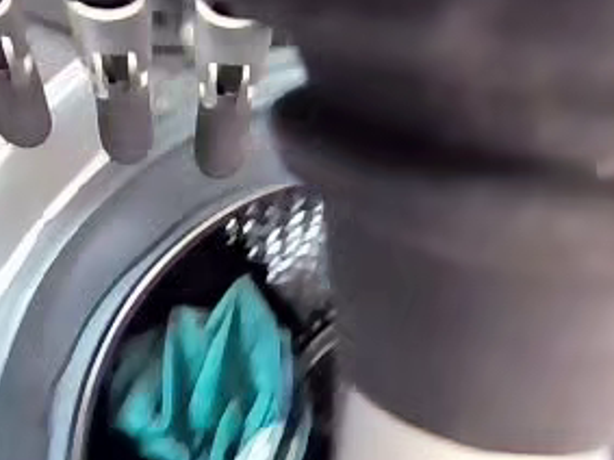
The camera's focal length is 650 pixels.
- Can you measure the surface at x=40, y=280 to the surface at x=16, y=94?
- I'd say 0.185 m.
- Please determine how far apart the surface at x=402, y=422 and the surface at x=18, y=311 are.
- Best guess: 0.276 m.
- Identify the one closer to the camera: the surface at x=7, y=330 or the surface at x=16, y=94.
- the surface at x=16, y=94
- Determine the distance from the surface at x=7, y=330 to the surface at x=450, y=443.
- Best guess: 0.279 m.
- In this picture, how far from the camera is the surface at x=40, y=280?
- It's roughly 0.311 m from the lens.
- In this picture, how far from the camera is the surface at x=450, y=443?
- It's 0.071 m away.
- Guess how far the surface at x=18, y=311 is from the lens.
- Somewhere near 0.303 m.
